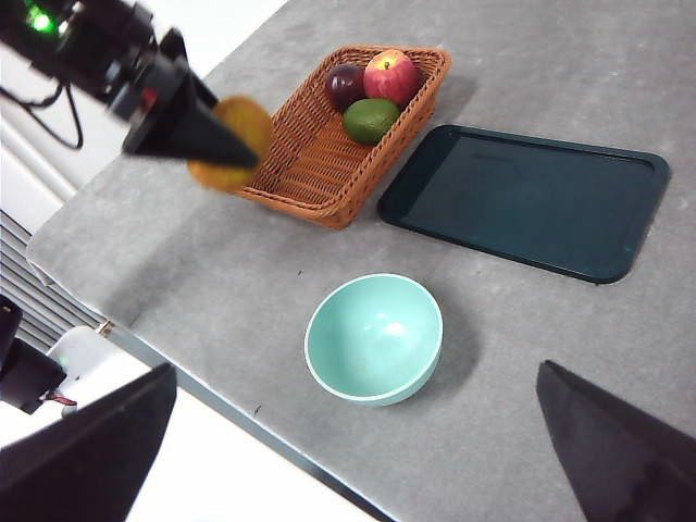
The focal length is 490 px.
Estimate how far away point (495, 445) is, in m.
0.381
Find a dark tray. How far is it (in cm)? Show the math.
Pixel: (524, 199)
Edge pixels: (409, 158), (649, 225)
Size in pixels = √((649 - 409)² + (225 - 158)²) = 249 px
Real size ≈ 26.8 cm
Distance = focal length · real size / size in pixels = 490 · 26.8 / 249 = 52.7 cm
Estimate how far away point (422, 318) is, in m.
0.438
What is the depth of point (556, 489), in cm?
35.0
